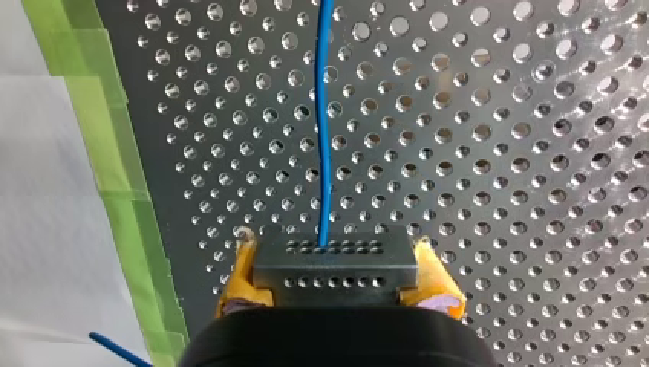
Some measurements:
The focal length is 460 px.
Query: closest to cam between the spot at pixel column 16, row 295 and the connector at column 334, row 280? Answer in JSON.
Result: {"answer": "connector at column 334, row 280"}
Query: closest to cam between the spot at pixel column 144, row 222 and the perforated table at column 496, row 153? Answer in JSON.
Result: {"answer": "perforated table at column 496, row 153"}
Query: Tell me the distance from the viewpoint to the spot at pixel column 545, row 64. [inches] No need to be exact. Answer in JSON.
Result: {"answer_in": 9}
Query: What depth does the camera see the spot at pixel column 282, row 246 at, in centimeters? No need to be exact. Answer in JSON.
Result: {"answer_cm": 12}
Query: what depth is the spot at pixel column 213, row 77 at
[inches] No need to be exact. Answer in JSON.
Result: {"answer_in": 11}
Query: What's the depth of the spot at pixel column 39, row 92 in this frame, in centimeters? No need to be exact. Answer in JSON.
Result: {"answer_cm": 31}
